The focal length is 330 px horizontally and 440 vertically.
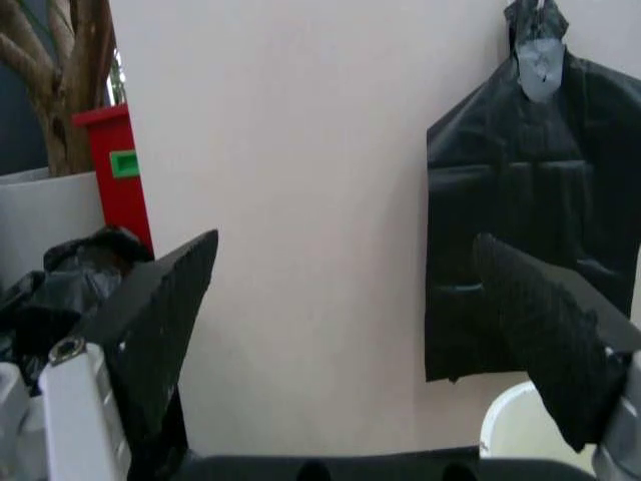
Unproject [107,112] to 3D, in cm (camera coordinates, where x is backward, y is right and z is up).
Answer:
(-62.1, -40.7, 18.6)

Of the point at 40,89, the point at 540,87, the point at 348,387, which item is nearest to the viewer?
the point at 540,87

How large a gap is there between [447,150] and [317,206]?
0.197m

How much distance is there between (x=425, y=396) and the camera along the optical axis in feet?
1.880

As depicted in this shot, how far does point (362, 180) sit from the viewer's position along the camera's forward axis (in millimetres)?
504

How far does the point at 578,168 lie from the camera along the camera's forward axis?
0.443m

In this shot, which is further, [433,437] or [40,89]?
[40,89]

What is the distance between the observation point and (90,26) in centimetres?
76.1

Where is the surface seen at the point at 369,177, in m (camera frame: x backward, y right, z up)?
(-0.503, 0.078, 0.074)

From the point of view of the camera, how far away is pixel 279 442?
0.596 m

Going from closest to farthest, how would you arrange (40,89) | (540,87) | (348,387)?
(540,87) → (348,387) → (40,89)

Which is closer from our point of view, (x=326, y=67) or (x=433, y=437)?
(x=326, y=67)

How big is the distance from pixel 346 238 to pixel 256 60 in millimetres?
241

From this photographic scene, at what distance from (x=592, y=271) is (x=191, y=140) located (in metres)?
0.606

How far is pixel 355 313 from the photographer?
546 mm

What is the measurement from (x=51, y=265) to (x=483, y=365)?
72.3 cm

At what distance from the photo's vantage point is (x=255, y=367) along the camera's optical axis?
0.568 m

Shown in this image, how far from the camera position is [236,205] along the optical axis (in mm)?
514

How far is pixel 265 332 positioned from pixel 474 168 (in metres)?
0.374

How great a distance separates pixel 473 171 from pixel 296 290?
11.66 inches

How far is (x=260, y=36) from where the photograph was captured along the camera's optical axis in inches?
18.31

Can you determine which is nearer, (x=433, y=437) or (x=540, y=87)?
(x=540, y=87)

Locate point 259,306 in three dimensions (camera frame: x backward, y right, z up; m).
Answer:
(-0.546, -0.098, -0.081)
